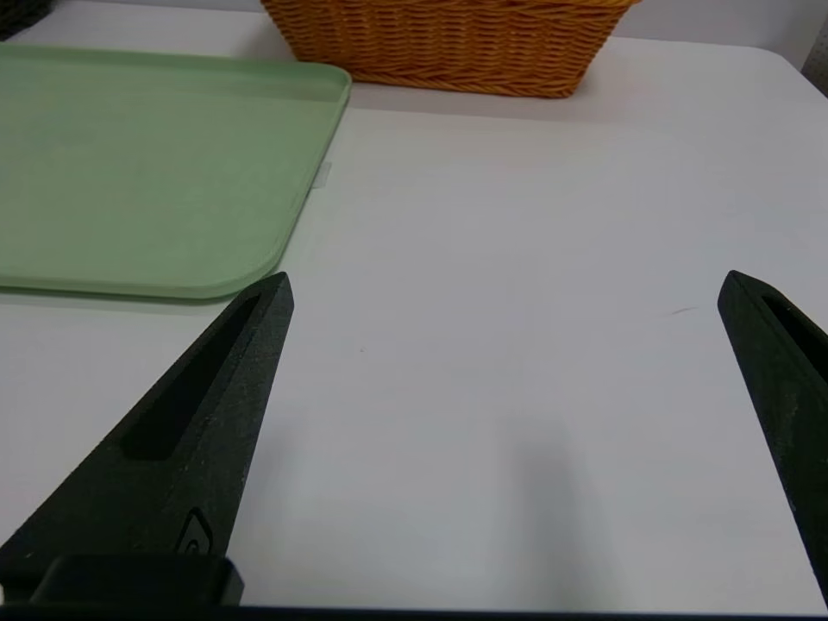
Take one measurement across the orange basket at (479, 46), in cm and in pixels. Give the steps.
Actual size ≈ 23.4 cm
Edges: (291, 48), (599, 48)
Apparent size = 599 - 291 = 308 px
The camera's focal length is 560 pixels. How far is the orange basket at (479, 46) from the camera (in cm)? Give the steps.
Distance from the camera = focal length · actual size / apparent size = 560 · 23.4 / 308 = 42.5 cm
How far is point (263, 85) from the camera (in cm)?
42.1
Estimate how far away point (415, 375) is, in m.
0.234
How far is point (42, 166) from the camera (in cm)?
32.6
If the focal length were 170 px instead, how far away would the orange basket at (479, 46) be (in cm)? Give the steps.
Distance from the camera = focal length · actual size / apparent size = 170 · 23.4 / 308 = 12.9 cm
